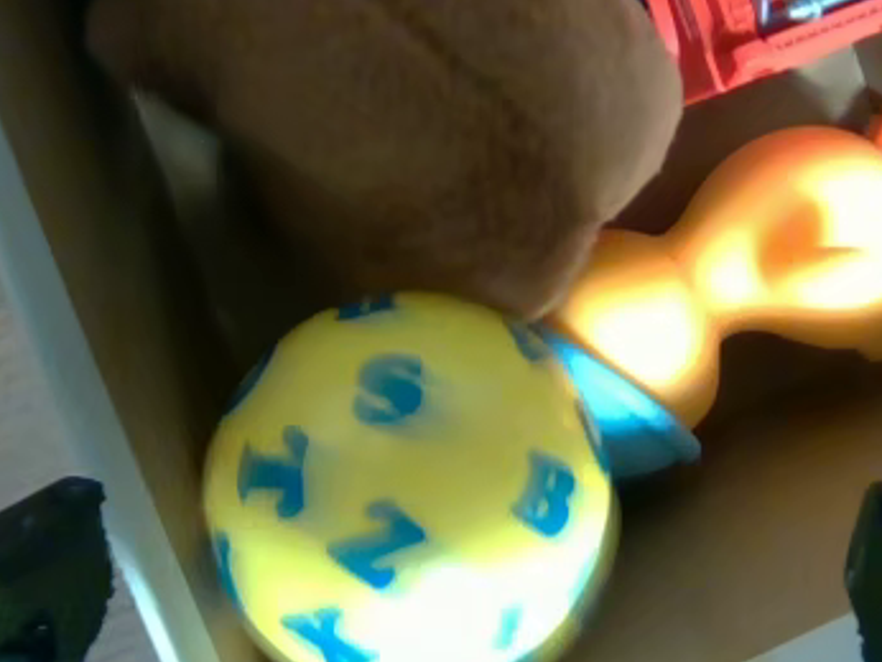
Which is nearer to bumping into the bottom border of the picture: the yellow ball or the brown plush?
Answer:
the yellow ball
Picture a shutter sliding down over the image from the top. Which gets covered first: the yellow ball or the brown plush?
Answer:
the brown plush
